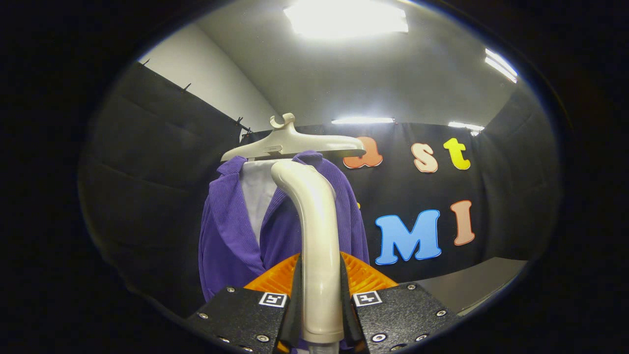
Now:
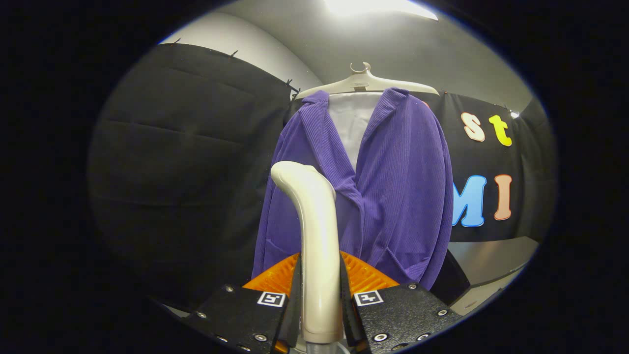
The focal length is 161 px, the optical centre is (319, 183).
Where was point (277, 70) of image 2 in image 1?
[229, 106]
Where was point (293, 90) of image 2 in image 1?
[243, 129]
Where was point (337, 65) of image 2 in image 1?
[292, 98]
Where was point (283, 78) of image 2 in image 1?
[234, 115]
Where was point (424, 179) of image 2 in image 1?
hidden
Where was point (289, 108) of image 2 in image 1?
hidden
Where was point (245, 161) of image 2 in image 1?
[192, 208]
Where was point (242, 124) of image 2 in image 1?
[188, 169]
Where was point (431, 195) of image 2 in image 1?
hidden
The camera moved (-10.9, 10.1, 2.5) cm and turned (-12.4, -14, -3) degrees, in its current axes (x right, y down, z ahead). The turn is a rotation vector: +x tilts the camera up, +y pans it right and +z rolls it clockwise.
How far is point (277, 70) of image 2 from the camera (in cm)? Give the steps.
Match in image 1: (229, 106)
Lens distortion: too large to triangulate
Depth ≈ 137.8 cm
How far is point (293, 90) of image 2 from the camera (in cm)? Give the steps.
Match in image 1: (243, 129)
Lens distortion: too large to triangulate
Depth ≈ 126.5 cm
